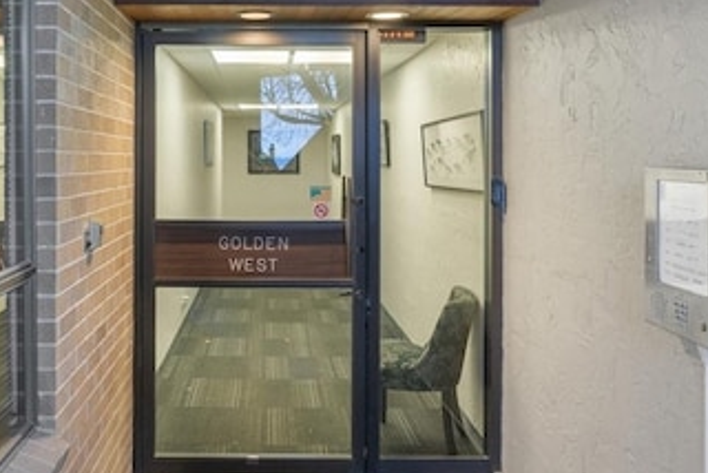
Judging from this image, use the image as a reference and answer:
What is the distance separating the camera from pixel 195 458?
3.22 m

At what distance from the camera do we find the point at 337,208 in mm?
3183

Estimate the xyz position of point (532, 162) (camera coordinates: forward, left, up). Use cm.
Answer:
(292, -71, 32)

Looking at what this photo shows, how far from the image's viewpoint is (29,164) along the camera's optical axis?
1.88 metres

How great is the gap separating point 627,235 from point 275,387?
5.91 ft

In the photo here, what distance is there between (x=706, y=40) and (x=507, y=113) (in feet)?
4.41

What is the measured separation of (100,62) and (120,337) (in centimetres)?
118

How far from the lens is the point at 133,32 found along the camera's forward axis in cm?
292

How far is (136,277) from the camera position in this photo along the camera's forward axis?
10.1ft

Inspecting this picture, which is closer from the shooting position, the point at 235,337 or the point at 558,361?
the point at 558,361

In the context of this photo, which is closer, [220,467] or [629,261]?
[629,261]

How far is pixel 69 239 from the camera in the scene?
2053 mm

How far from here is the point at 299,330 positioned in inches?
129

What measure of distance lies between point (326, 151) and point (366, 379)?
1.07m

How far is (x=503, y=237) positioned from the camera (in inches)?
128

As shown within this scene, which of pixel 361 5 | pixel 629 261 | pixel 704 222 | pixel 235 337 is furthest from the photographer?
pixel 235 337

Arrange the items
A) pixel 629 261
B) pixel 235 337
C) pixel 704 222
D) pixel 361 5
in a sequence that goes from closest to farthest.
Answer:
1. pixel 704 222
2. pixel 629 261
3. pixel 361 5
4. pixel 235 337

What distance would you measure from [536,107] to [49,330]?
80.1 inches

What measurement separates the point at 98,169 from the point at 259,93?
38.1 inches

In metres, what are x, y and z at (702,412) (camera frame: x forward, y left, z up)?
(1.92, -0.86, -0.43)

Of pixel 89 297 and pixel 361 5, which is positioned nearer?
pixel 89 297

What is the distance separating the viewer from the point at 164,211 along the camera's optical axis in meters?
3.10

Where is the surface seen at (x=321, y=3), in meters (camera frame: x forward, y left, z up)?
(2.71, 0.14, 0.96)
